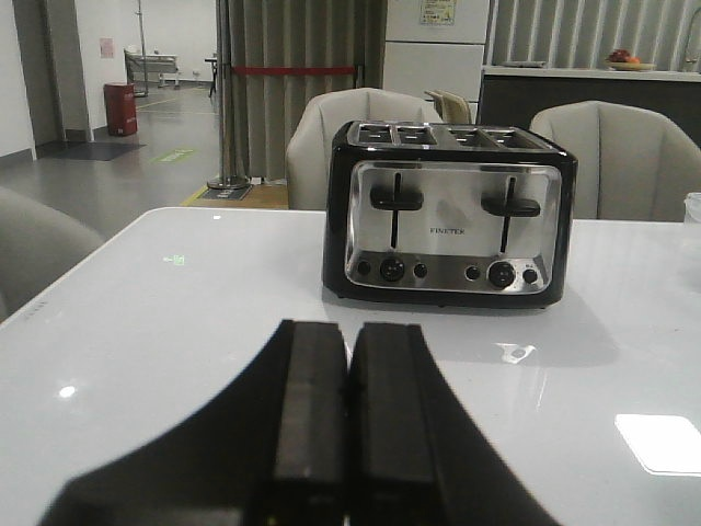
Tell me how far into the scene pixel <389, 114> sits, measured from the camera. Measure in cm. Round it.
156
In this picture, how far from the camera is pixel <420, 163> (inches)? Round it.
21
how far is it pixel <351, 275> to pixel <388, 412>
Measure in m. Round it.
0.50
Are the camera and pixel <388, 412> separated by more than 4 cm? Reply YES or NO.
YES
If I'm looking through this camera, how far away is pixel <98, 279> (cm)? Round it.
64
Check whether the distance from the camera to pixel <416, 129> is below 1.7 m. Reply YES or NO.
YES
